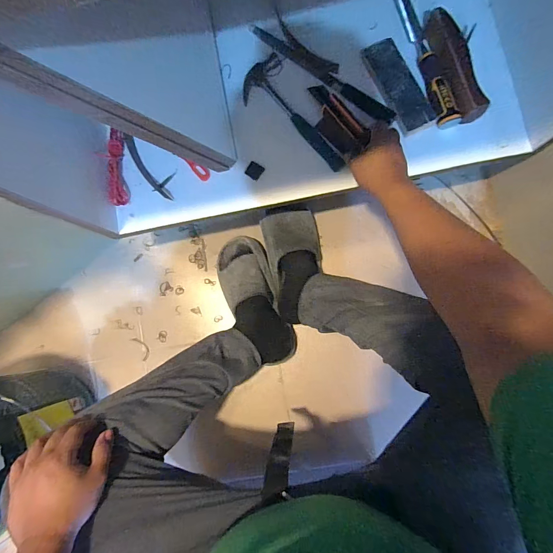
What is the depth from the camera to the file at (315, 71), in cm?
59.5
